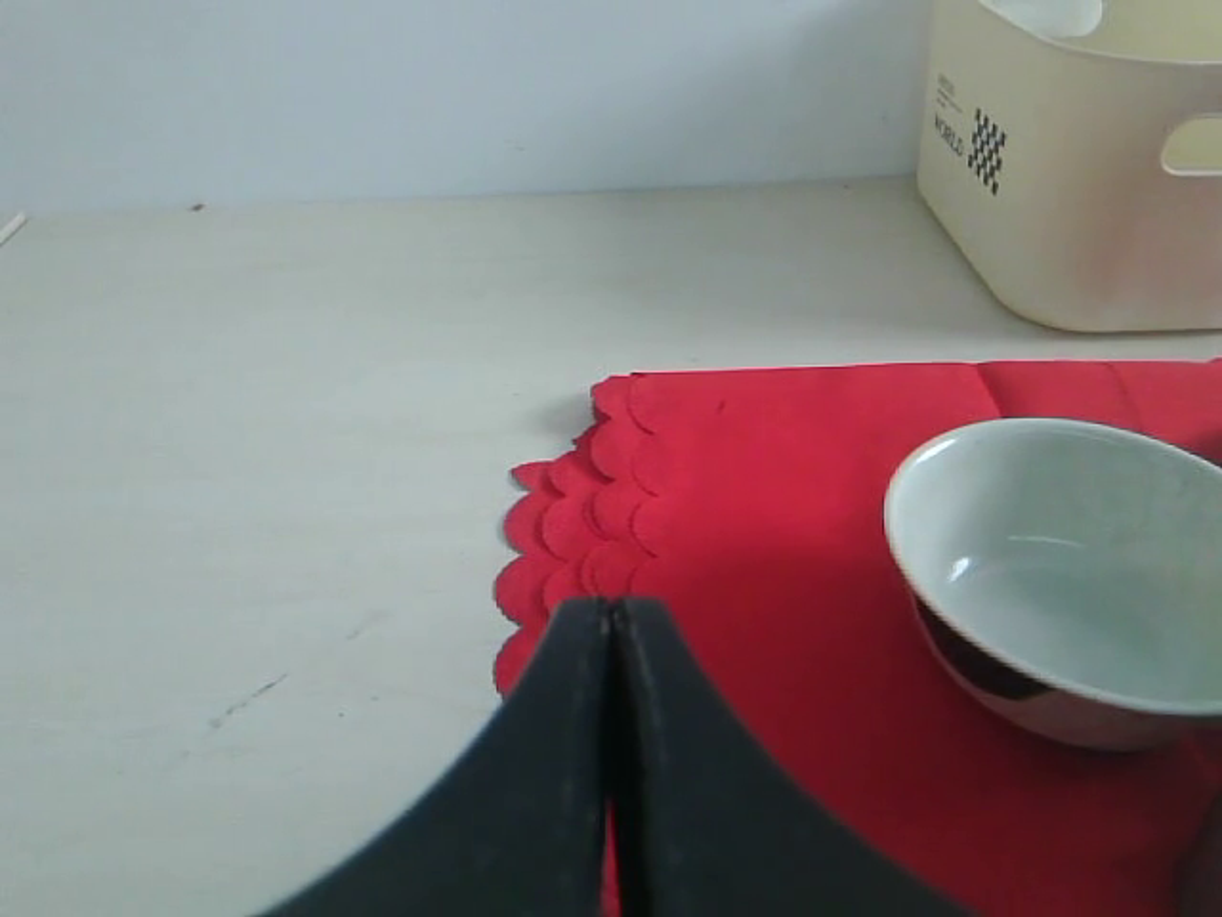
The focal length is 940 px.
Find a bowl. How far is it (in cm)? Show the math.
Position in the image: (1058, 575)
Opposite edges: (1053, 419), (1053, 738)
Apparent span = 738 - 419 = 319 px
Real span ≈ 10.4 cm
Distance from the camera = focal length * real span / apparent span = 940 * 10.4 / 319 = 30.6 cm
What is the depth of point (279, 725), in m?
0.31
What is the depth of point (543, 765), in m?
0.08
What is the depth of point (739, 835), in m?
0.07
